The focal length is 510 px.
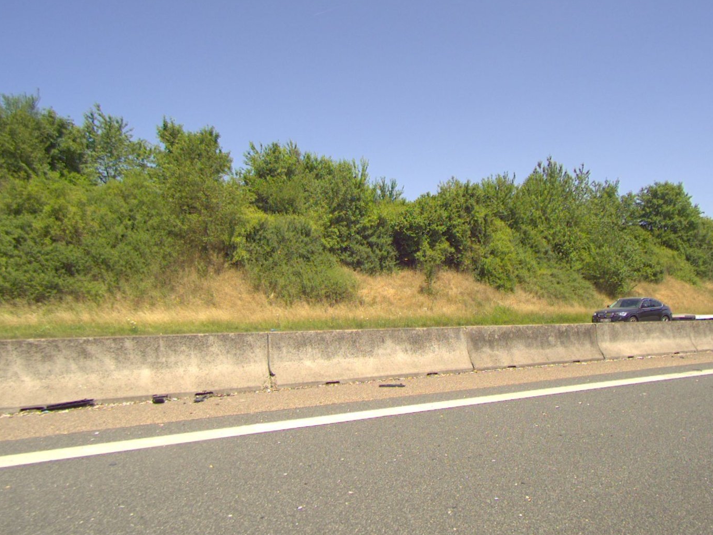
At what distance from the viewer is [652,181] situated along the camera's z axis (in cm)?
7206

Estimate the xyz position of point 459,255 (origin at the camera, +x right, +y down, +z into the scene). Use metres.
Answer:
(8.65, -0.92, 43.30)

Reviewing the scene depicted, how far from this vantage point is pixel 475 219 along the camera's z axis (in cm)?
4460

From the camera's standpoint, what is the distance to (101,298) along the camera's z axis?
2534cm

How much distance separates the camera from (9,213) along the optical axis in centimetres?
2577

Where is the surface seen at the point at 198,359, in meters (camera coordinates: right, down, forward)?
(-2.19, 1.23, 7.00)

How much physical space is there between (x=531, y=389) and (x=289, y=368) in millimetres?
3563

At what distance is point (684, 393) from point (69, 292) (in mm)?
25495

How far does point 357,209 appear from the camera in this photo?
39891mm

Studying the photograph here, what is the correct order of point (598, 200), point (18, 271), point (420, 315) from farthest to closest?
point (598, 200) → point (420, 315) → point (18, 271)

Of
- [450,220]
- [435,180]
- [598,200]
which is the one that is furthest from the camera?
[598,200]

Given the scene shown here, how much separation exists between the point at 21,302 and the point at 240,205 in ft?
50.6

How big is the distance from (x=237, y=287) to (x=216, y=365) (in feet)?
78.4

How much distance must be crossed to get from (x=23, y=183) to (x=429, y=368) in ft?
87.1

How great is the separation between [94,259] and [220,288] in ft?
22.0

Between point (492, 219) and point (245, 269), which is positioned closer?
point (245, 269)

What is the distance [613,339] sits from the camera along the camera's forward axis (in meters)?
12.1

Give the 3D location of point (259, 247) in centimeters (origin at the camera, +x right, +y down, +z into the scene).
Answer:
(-616, -118, 3215)

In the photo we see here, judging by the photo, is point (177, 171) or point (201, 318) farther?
point (177, 171)

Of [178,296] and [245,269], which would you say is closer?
[178,296]

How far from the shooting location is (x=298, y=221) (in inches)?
1374

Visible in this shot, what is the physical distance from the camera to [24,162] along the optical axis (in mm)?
29185

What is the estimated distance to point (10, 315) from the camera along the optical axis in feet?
66.5
